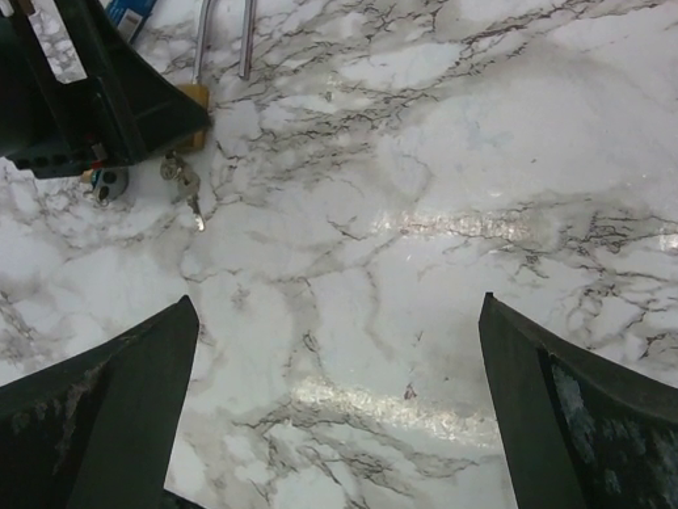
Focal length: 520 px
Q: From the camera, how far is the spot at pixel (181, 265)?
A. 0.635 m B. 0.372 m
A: B. 0.372 m
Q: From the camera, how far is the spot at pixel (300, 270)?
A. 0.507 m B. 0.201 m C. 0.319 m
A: C. 0.319 m
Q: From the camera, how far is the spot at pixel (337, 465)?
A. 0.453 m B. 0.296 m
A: B. 0.296 m
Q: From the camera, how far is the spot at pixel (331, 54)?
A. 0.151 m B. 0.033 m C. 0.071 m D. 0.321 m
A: D. 0.321 m
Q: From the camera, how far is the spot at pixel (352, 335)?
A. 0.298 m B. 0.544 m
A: A. 0.298 m
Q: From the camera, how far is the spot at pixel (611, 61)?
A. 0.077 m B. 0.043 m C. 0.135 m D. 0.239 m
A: D. 0.239 m
